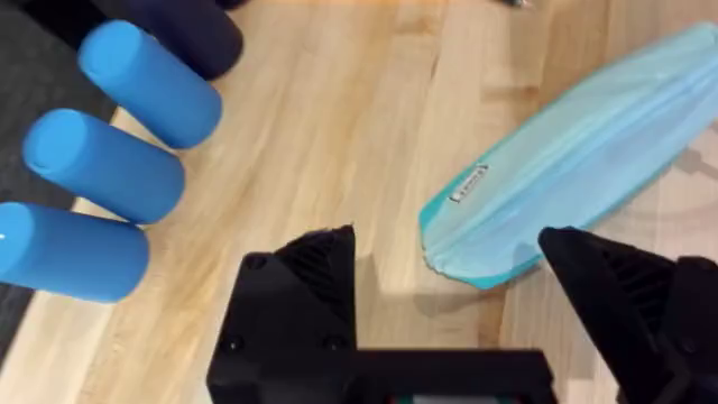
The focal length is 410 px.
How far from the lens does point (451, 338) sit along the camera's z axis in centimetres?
29.7

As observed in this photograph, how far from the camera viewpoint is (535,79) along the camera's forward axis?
1.128 feet

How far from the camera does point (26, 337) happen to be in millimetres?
369

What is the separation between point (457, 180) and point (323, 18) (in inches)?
8.98

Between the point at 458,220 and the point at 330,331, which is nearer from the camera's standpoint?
the point at 330,331

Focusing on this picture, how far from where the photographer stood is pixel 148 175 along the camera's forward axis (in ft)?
1.135

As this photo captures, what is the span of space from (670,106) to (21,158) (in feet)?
6.563

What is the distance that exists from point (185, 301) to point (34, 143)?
16.4 centimetres

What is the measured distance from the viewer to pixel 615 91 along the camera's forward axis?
0.242 metres

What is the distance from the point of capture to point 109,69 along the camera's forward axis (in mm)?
308

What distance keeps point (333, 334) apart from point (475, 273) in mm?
181

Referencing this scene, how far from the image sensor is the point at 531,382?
8.5 centimetres

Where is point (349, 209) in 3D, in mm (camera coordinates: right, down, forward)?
(-5, 3, 343)

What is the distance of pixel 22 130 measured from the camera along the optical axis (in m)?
1.631

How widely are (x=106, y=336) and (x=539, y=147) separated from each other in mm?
374

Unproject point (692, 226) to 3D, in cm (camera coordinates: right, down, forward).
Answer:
(23.7, 1.4, 28.7)

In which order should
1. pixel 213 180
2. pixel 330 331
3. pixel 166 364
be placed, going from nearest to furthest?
pixel 330 331 < pixel 166 364 < pixel 213 180

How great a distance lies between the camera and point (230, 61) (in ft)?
1.341

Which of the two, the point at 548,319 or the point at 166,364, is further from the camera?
the point at 166,364

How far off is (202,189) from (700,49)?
377 millimetres

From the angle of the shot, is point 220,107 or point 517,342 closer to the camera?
point 517,342

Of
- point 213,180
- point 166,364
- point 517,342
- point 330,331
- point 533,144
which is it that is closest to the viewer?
point 330,331

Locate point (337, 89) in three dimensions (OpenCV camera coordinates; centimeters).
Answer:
(-1.7, -10.9, 38.1)
